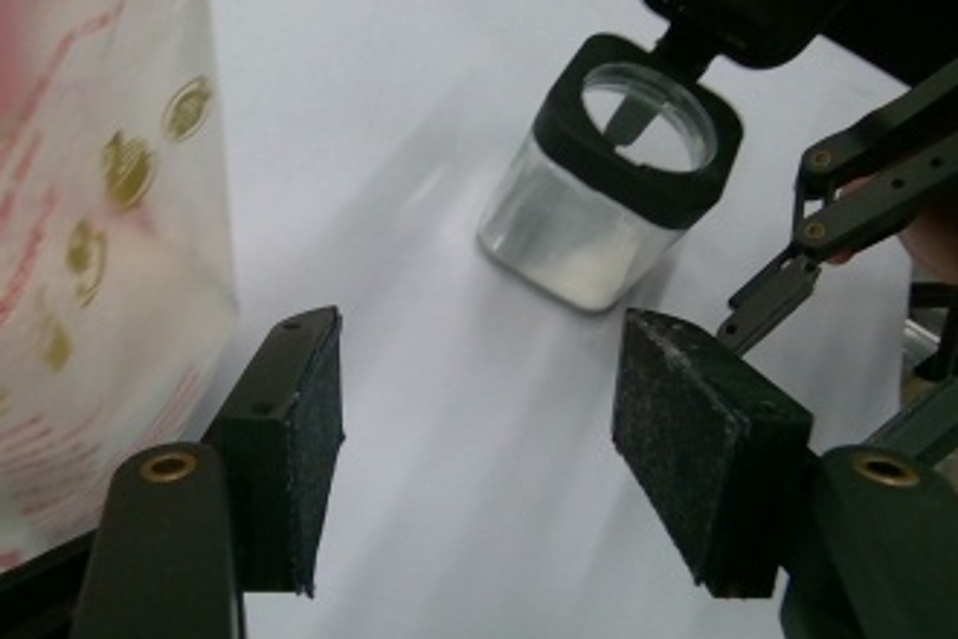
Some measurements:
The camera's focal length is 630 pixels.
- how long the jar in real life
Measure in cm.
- Estimated 10 cm.
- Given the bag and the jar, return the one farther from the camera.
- The jar is the more distant one.
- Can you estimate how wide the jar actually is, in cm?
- Looks like 7 cm.
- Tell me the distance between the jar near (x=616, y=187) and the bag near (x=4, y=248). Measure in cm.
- Straight line: 19 cm.
